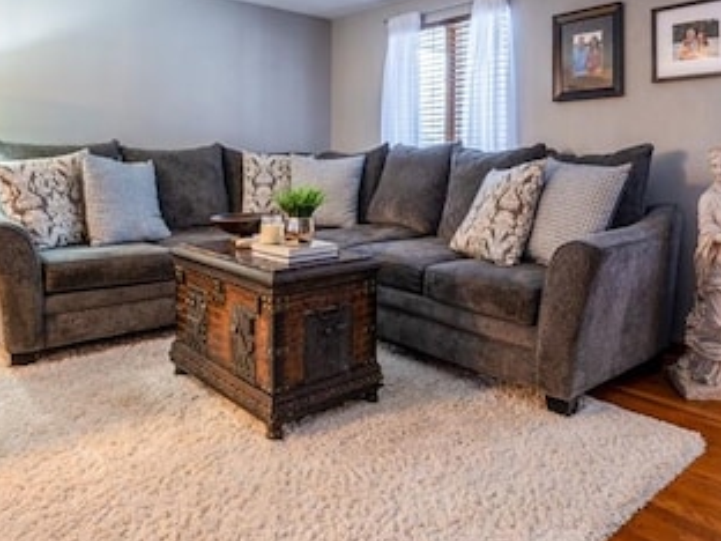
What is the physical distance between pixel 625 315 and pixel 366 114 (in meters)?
3.03

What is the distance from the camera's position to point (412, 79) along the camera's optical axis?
4.34 metres

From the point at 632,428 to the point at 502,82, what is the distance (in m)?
2.28

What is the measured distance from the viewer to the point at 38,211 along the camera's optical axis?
3.30m

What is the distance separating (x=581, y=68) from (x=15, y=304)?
307 centimetres

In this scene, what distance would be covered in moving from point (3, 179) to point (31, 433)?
4.97ft

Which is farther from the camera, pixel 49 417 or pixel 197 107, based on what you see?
pixel 197 107

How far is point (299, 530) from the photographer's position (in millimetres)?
1749

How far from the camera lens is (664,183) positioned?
2.96 m

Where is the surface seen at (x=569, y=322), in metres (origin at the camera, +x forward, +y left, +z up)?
(2.23, -0.79, -0.18)

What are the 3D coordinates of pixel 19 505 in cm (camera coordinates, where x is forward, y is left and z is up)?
(195, 93, -63)

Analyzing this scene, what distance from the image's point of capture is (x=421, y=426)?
7.56 feet

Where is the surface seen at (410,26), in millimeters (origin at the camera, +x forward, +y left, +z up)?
(4272, -377, 1808)

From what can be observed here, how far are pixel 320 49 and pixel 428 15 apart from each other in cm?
121

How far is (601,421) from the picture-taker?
7.51ft

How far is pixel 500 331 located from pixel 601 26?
1.87 meters

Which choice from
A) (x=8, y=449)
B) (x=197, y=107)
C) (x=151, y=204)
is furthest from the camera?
(x=197, y=107)

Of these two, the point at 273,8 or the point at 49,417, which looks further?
the point at 273,8

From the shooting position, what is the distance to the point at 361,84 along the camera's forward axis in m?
4.89

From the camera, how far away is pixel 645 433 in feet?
7.17

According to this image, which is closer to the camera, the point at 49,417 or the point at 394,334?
the point at 49,417

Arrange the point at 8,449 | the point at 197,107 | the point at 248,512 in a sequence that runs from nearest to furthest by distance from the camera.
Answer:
1. the point at 248,512
2. the point at 8,449
3. the point at 197,107

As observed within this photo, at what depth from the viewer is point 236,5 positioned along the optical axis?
15.0ft
